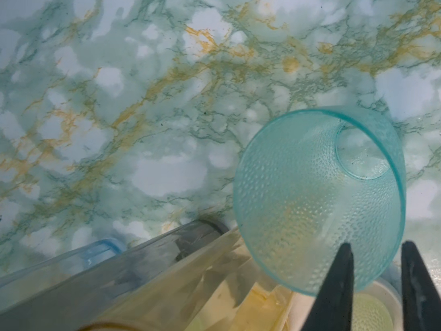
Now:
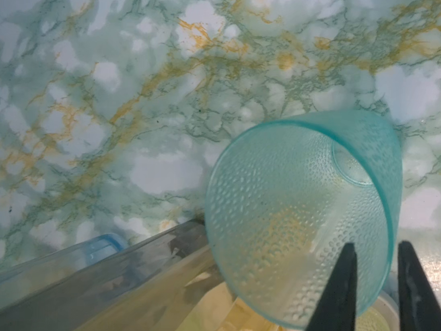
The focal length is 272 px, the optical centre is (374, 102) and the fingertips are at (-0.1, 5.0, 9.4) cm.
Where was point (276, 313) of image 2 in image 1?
[298, 284]
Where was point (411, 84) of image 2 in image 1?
[408, 84]
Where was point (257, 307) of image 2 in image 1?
[282, 279]
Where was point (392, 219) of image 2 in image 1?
[403, 200]
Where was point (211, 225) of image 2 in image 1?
[237, 207]
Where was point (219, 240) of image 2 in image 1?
[245, 221]
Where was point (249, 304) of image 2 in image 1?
[273, 278]
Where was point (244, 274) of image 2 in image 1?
[268, 252]
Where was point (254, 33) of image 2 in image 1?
[260, 39]
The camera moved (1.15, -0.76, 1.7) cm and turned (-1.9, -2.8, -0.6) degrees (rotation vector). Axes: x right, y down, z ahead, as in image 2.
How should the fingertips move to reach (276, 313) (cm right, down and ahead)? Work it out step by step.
Same point in image 1: (298, 284)
Lens distortion: small
Corrected for the turn = (298, 284) rotated by (1.9, 2.8, 0.6) degrees = (312, 268)
Shift in y = 268 - 313 = -45 px
Pixels from centre = 268 - 102 = 166 px
Depth = (focal length * move down - pixels from centre * move ahead) / shift = (272 * (-0.76) - 166 * 1.7) / (-45) = (-206.72 - 282.2) / (-45) = -488.92 / (-45) = 10.9 cm
Right of the camera ~ -4.0 cm
Down from the camera ~ 8.0 cm
Offset = (right, down, depth) - fingertips = (-4.0, 8.0, 10.9) - (-0.1, 5.0, 9.4) = (-3.9, 3.0, 1.5) cm
Between the fingers? no
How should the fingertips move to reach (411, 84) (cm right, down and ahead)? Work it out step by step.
Same point in image 1: (408, 84)
Lens distortion: small
Corrected for the turn = (408, 84) rotated by (1.9, 2.8, 0.6) degrees = (422, 75)
Shift in x = 422 - 411 = 11 px
Pixels from centre = 422 - 374 = 48 px
Depth = (focal length * move right - pixels from centre * move ahead) / shift = (272 * 1.15 - 48 * 1.7) / 11 = (312.8 - 81.6) / 11 = 231.2 / 11 = 21.0 cm
Right of the camera = (x - centre x) * depth / focal length = (411 - 374) * 21.0 / 272 = 2.9 cm
Down from the camera = (y - centre y) * depth / focal length = (84 - 102) * 21.0 / 272 = -1.4 cm
Offset = (right, down, depth) - fingertips = (2.9, -1.4, 21.0) - (-0.1, 5.0, 9.4) = (3.0, -6.4, 11.6) cm
Between the fingers? no
